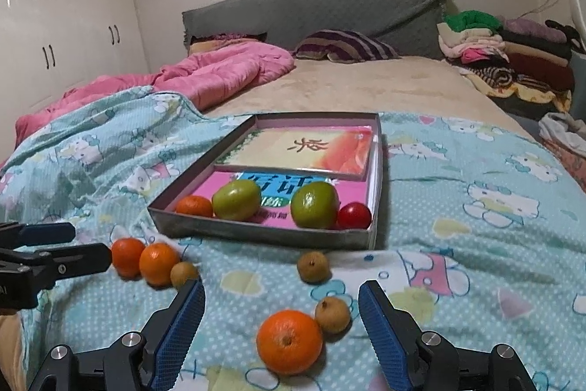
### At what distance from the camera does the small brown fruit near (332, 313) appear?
15.8 cm

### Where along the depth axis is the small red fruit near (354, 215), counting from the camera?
21.8 cm

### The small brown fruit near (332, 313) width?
2.1 cm

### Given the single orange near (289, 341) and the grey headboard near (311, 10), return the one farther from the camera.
The grey headboard

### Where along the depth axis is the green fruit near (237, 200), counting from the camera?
25.4 cm

